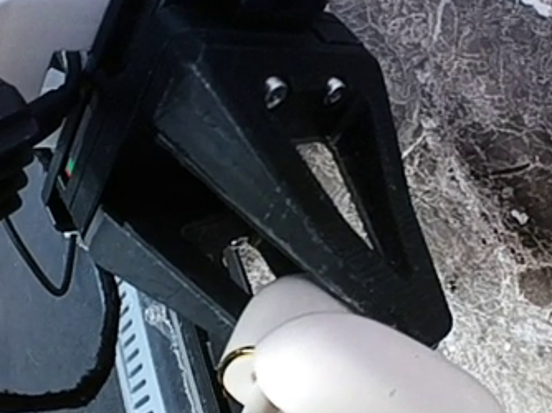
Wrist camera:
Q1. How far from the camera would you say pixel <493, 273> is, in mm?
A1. 214 mm

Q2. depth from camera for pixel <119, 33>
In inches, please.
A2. 4.9 in

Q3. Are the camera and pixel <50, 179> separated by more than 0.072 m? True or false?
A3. true

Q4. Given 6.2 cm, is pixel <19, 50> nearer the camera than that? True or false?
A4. false

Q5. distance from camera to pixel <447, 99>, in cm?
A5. 24.7 cm

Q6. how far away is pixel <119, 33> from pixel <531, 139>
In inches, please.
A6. 6.6 in

